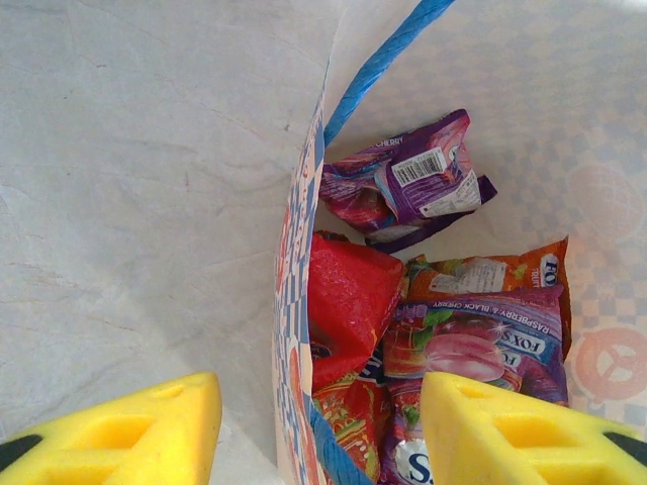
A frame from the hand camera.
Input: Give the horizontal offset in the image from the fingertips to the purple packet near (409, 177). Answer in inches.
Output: Around 2.5 in to the right.
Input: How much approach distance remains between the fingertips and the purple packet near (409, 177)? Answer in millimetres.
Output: It's 204 mm.
